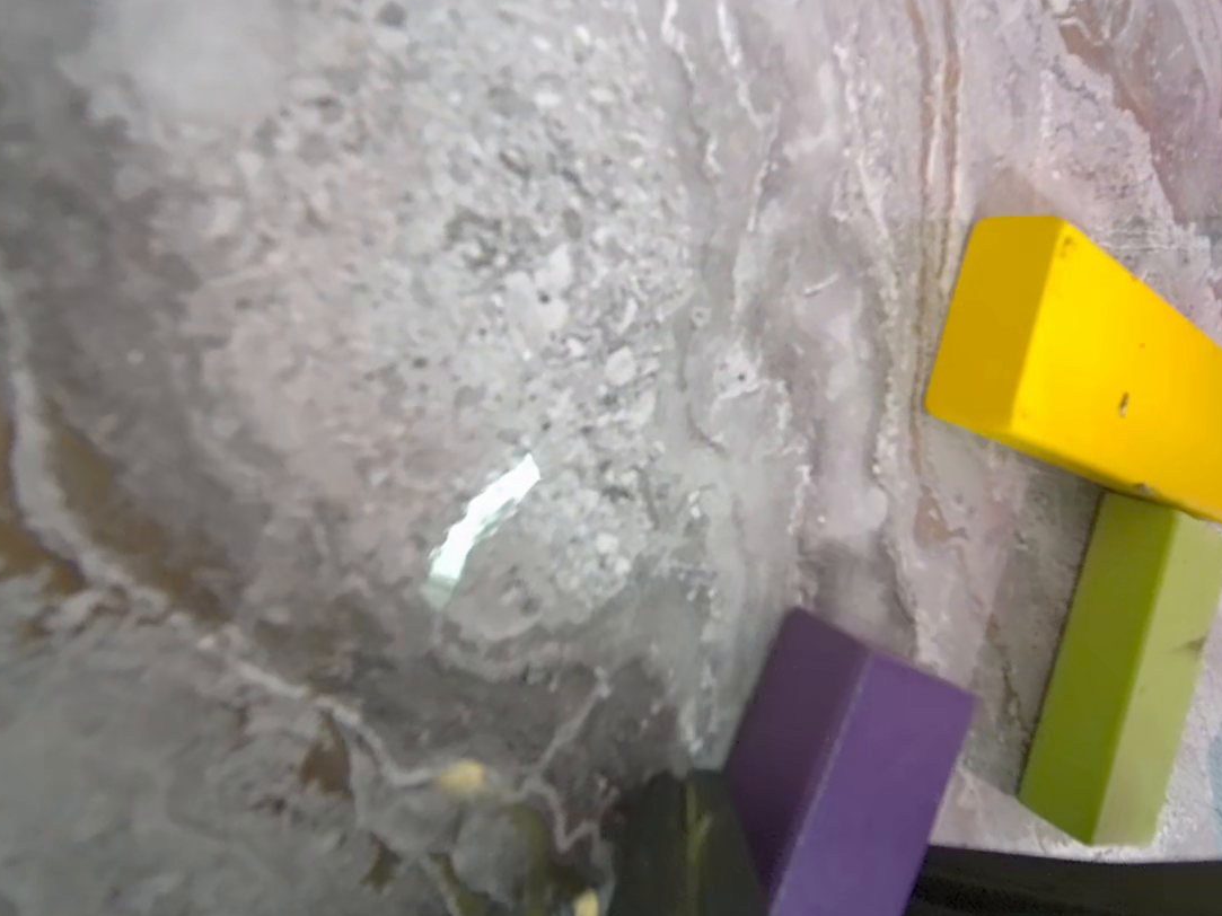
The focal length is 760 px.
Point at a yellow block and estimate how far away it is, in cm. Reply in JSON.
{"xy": [1073, 371], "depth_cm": 11.3}
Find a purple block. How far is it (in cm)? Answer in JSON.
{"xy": [847, 742], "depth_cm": 9.4}
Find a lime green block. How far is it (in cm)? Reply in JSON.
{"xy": [1157, 560], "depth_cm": 14.2}
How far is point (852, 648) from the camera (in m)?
0.097
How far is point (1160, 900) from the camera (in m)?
0.103
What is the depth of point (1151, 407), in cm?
12.8
